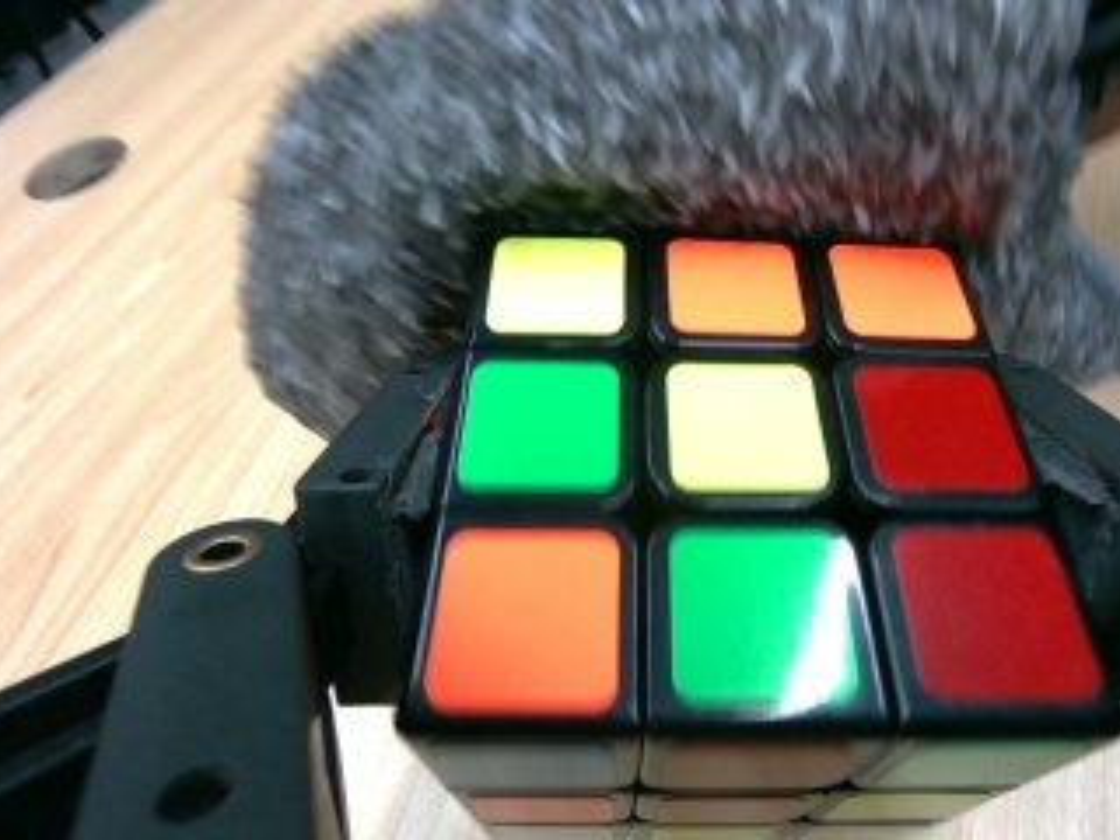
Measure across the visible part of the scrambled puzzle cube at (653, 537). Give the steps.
Actual size ~ 5.9 cm
Edge pixels: (435, 537), (1055, 537)
Size in pixels = 1055 - 435 = 620 px
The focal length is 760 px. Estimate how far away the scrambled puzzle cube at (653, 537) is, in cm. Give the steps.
Depth = focal length * actual size / size in pixels = 760 * 5.9 / 620 = 7.2 cm
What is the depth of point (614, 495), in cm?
7.4
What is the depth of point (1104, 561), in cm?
7.2
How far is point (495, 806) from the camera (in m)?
0.077
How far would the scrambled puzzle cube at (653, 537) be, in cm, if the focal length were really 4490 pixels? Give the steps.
Depth = focal length * actual size / size in pixels = 4490 * 5.9 / 620 = 42.7 cm
